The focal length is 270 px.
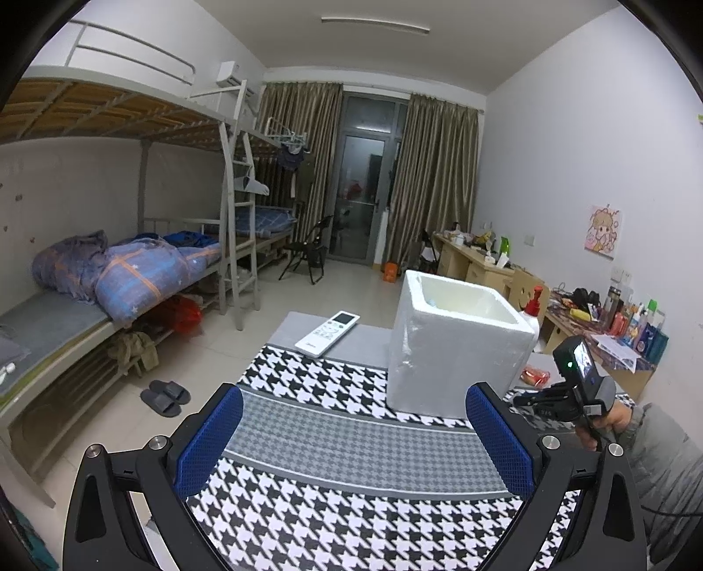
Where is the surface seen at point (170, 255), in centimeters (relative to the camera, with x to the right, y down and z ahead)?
(-91.2, -24.9, 111.1)

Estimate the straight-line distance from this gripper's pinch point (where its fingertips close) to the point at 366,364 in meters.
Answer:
0.347

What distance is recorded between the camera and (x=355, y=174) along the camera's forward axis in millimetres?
3692

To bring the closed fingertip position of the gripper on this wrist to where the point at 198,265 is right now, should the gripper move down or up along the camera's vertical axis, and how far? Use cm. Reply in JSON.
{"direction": "up", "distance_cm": 28.7}

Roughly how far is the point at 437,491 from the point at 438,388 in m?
0.142

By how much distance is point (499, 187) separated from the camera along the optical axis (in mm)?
2700

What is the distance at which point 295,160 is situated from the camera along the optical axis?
8.663ft

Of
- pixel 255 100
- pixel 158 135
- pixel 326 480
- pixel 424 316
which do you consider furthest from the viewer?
pixel 255 100

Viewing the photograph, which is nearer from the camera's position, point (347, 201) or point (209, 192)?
point (209, 192)

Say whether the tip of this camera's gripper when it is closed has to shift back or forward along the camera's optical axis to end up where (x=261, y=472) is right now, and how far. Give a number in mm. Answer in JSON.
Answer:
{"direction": "forward", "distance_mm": 110}

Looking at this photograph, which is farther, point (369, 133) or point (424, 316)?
point (369, 133)

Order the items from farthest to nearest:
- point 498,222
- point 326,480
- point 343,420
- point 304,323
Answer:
point 498,222 → point 304,323 → point 343,420 → point 326,480

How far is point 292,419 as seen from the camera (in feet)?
1.067

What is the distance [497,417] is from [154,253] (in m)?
1.419

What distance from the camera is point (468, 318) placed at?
30.7 cm

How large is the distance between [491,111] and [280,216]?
11.234 ft

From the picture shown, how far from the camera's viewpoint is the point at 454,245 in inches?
102.15

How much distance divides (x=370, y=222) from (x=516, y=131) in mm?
2476

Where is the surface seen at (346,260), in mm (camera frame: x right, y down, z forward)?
(-115, -706, 4176)

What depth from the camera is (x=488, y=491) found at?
240mm

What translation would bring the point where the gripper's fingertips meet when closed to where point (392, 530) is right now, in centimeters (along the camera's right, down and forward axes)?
(3.8, 18.7, 6.6)

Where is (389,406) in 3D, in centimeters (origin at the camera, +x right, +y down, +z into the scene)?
(5.2, 14.6, 37.3)

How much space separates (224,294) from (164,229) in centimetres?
99.4

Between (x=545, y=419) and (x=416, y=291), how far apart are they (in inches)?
13.37

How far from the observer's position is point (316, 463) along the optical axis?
26.9 centimetres

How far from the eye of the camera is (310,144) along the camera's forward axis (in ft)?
11.034

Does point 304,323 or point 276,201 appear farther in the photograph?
point 276,201
